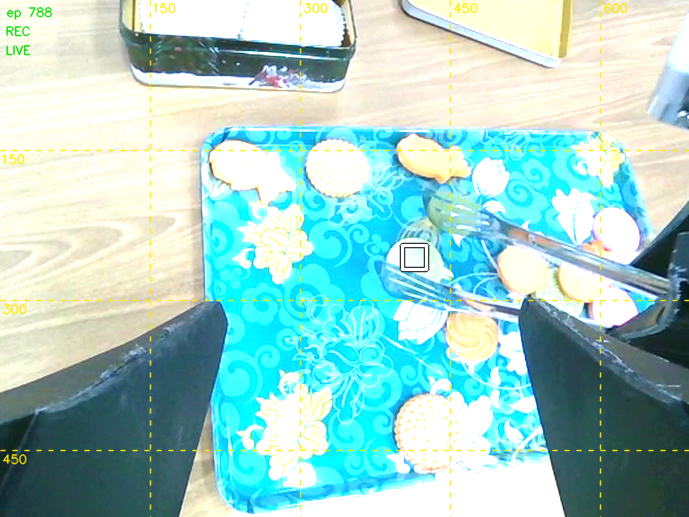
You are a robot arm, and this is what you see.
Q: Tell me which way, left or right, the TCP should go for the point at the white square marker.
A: right
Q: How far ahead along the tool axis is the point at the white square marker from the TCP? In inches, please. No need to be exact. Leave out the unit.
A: 6
